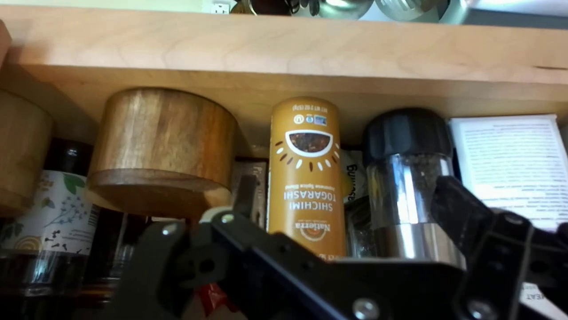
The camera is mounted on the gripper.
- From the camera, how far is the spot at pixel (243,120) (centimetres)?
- about 24.3 centimetres
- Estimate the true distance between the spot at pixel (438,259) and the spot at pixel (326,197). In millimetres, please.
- about 77 millimetres
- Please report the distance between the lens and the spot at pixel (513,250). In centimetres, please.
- about 9.2 centimetres
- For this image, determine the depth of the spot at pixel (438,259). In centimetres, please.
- about 19.5 centimetres
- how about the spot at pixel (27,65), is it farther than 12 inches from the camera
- no
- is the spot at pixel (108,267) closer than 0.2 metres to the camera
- no
